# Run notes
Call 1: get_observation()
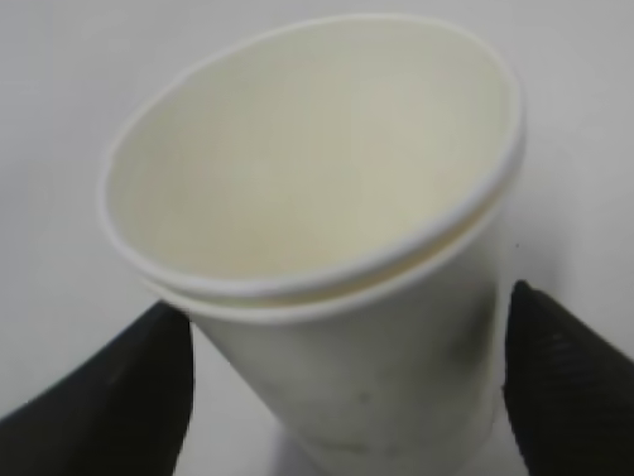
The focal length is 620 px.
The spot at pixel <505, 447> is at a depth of 5.9 inches.
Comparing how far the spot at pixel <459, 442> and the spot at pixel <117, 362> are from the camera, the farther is the spot at pixel <459, 442>.
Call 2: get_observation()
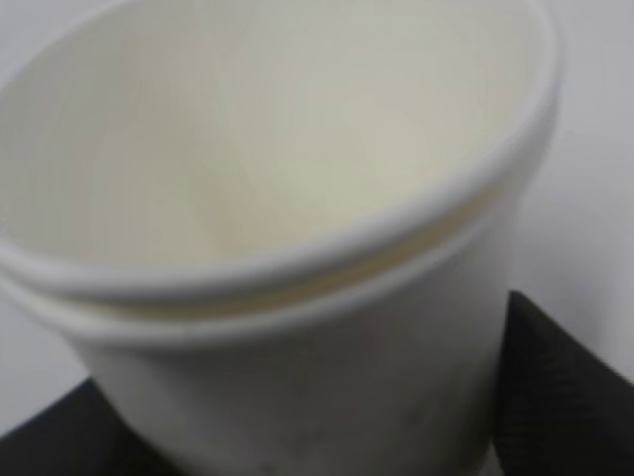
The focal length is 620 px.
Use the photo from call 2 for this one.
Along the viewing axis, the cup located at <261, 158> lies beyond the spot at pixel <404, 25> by 1.0 inches.
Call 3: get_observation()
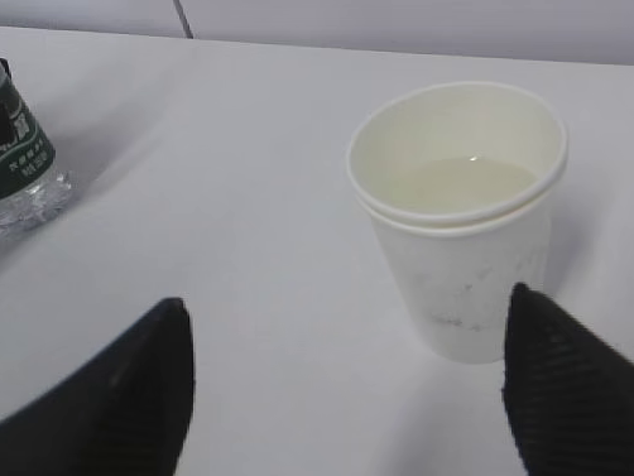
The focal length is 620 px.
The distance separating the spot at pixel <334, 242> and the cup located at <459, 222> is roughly 5.4 inches.
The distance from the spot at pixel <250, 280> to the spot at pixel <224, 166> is 4.1 inches.
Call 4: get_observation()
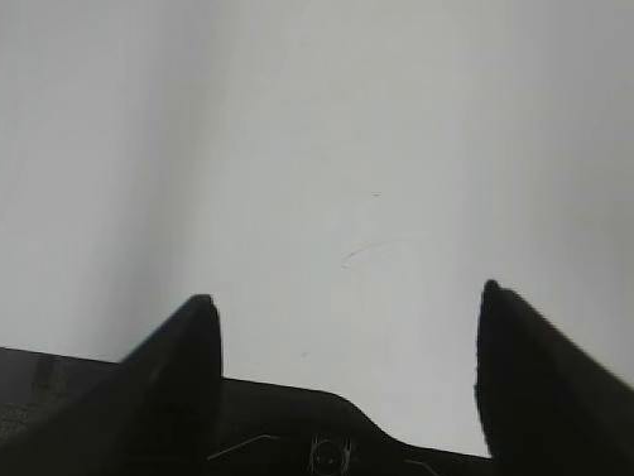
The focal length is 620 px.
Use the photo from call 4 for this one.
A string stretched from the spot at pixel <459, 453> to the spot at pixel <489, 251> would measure 5.1 inches.
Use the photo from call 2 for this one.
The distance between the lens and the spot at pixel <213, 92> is 4.3 inches.
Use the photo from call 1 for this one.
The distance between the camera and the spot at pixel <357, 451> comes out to 5.1 inches.
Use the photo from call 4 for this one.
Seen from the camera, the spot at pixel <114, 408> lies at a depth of 3.3 inches.
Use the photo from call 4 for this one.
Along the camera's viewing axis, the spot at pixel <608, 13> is 16.7 inches out.
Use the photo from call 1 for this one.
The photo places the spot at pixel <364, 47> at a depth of 5.0 inches.
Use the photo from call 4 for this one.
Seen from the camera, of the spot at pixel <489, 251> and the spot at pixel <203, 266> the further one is the spot at pixel <203, 266>.
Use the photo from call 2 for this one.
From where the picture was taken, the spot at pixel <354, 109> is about 4.3 inches away.
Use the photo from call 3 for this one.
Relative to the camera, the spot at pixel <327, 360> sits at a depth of 10.4 inches.
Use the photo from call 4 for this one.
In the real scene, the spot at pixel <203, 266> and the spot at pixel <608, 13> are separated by 13.7 inches, point to point.
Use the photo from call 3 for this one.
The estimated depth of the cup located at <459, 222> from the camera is 7.2 inches.
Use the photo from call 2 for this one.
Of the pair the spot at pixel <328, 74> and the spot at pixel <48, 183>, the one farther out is the spot at pixel <328, 74>.
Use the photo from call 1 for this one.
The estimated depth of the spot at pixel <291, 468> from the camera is 6.3 inches.
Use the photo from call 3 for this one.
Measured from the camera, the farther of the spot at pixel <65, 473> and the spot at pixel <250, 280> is the spot at pixel <250, 280>.
